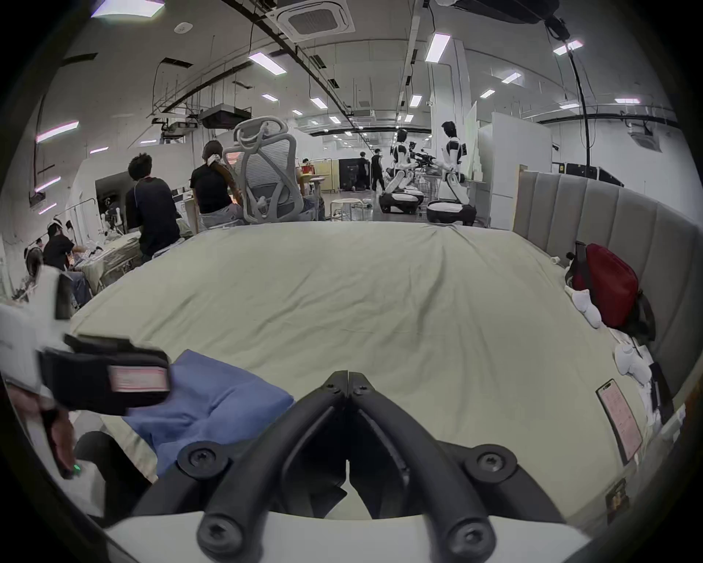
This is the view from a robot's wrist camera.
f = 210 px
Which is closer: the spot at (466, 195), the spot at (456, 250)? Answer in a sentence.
The spot at (456, 250) is the nearer one.

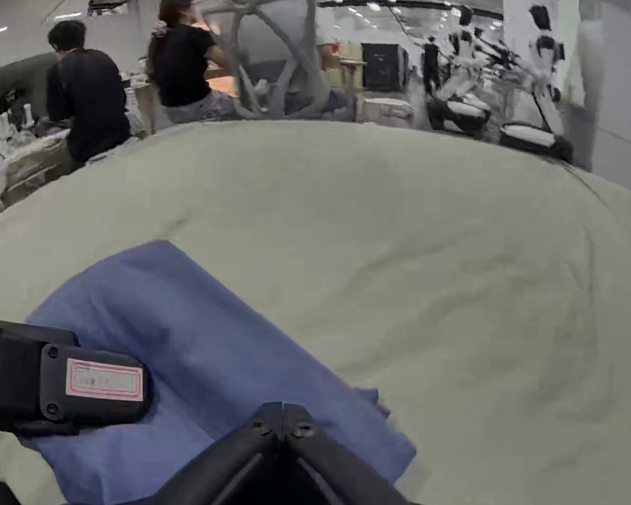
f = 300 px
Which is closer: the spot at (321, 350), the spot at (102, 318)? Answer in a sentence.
The spot at (102, 318) is the nearer one.

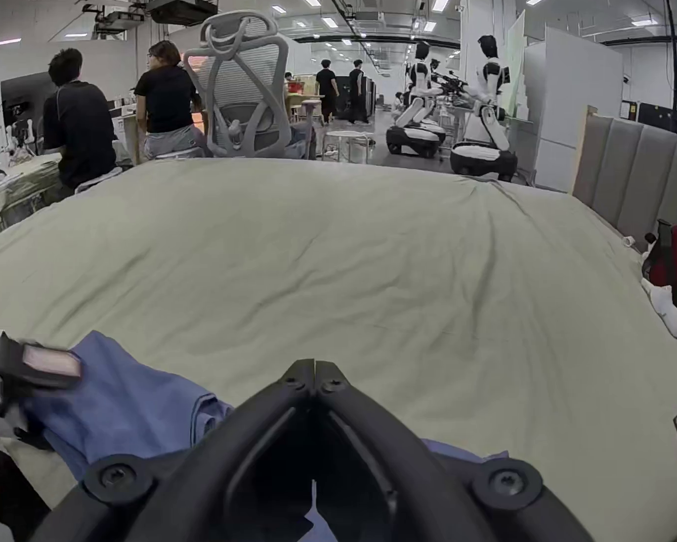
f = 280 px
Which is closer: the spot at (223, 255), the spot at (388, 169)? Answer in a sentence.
The spot at (223, 255) is the nearer one.

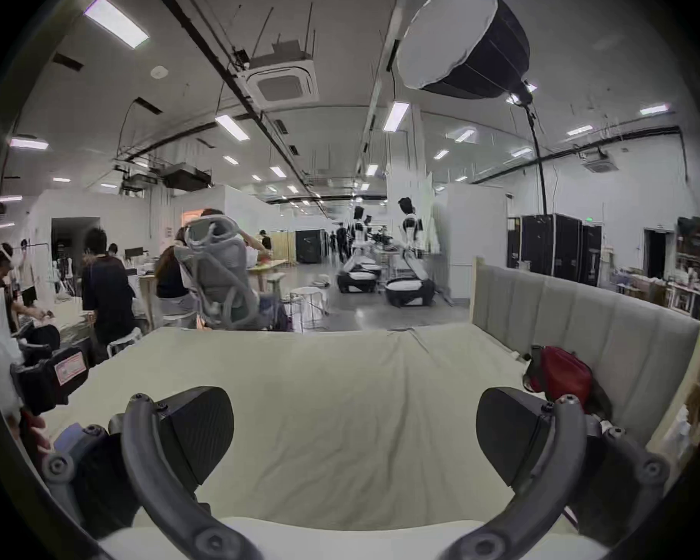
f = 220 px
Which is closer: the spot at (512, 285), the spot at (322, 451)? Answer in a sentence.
The spot at (322, 451) is the nearer one.

